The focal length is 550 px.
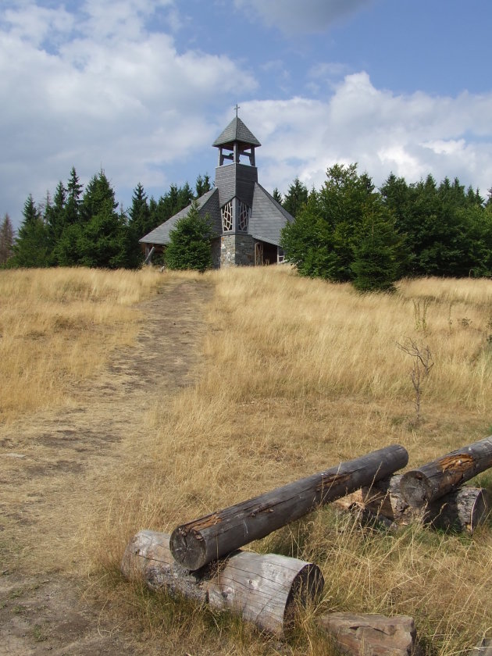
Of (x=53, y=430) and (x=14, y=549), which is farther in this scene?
(x=53, y=430)

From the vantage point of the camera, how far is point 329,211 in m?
23.8

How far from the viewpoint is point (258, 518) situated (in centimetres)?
338

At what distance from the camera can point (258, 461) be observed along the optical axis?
19.7 ft

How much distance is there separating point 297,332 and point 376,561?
9.20m

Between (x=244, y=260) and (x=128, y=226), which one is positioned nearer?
(x=128, y=226)

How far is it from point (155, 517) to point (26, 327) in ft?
29.6

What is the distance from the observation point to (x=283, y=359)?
10.7m

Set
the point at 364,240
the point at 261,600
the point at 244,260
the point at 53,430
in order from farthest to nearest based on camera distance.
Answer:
1. the point at 244,260
2. the point at 364,240
3. the point at 53,430
4. the point at 261,600

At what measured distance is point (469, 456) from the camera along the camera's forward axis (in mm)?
4930

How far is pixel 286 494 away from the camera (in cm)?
370

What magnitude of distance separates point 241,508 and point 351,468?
1.41 m

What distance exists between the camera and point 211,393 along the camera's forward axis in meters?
8.53

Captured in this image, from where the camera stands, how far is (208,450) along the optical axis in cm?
618

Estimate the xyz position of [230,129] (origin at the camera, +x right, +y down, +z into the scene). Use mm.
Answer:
(-940, -12263, 33844)

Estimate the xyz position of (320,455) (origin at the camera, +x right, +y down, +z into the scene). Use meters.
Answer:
(0.87, 1.48, 6.38)

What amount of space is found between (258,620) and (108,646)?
821 mm

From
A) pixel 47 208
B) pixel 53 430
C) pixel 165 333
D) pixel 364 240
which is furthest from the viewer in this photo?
pixel 47 208

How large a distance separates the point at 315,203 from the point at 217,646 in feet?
75.3

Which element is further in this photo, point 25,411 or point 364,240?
point 364,240

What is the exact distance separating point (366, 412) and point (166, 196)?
47559 millimetres

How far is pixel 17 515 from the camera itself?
4.54 m

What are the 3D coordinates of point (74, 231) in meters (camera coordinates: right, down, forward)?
(-8.60, -4.84, 27.53)
